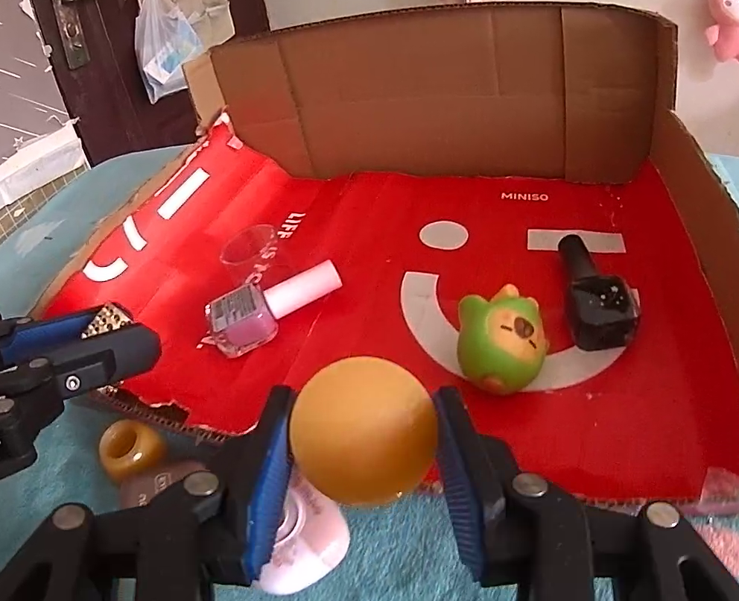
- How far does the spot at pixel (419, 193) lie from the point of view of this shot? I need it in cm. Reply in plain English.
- The camera is separated from the spot at pixel (419, 193) by 34.2cm.
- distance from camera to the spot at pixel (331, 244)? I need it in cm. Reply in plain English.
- Looking through the camera, the spot at pixel (331, 244) is about 30.7cm away.
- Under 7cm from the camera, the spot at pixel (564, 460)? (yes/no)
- no
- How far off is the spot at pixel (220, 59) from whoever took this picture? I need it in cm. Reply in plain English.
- In camera coordinates, the spot at pixel (220, 59) has a depth of 33.2cm.
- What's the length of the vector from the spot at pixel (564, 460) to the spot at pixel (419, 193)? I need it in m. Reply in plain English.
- The segment joining the spot at pixel (564, 460) and the spot at pixel (419, 193) has a length of 0.232m.
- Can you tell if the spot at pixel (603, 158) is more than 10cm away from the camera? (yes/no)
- yes
